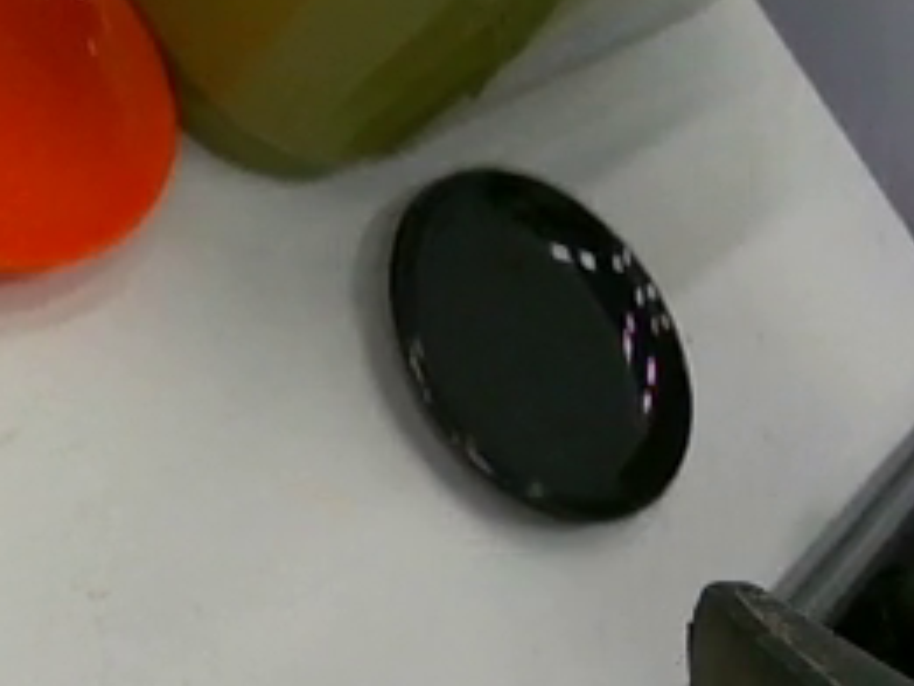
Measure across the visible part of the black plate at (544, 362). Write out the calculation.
Actual span ≈ 14.9 cm
Edge pixels: (454, 176), (624, 517)
Apparent span = √((624 − 454)² + (517 − 176)²) = 381 px
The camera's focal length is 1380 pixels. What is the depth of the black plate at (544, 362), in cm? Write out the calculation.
Distance from the camera = focal length × actual span / apparent span = 1380 × 14.9 / 381 = 54.0 cm
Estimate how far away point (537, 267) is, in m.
0.562
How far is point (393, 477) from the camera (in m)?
0.488
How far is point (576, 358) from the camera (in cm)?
55.6
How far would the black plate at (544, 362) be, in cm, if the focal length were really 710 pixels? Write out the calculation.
Distance from the camera = focal length × actual span / apparent span = 710 × 14.9 / 381 = 27.8 cm
